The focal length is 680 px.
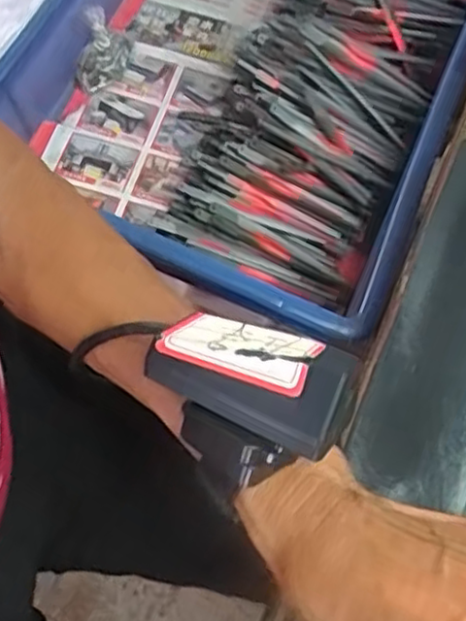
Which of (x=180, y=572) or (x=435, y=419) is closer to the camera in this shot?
(x=435, y=419)

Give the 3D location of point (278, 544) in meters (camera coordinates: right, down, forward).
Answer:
(0.016, 0.080, 0.245)

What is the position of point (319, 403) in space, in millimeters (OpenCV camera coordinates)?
(27, 29, 217)

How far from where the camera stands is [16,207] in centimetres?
29.3

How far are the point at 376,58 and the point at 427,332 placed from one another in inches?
8.95

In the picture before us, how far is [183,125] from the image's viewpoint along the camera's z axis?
1.612 feet

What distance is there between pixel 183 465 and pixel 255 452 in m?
0.221

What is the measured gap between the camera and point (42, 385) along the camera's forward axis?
0.423 meters

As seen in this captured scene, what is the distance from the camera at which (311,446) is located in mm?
220

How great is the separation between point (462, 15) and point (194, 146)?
0.724 ft

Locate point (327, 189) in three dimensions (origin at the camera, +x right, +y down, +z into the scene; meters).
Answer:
(0.062, -0.079, 0.443)

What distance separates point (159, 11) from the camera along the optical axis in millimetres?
517

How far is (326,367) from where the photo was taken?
0.217 metres

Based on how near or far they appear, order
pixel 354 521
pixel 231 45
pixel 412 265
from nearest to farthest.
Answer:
pixel 354 521, pixel 412 265, pixel 231 45

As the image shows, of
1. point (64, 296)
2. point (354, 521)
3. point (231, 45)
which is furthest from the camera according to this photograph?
point (231, 45)

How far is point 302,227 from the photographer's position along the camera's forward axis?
1.450ft

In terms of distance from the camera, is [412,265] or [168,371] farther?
[412,265]

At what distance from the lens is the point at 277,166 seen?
0.438 metres

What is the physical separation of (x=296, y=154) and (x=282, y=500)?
0.253 meters

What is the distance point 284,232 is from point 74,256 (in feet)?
0.604

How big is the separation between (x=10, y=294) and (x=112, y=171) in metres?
0.193

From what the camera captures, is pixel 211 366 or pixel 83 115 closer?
pixel 211 366

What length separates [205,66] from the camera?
19.70 inches
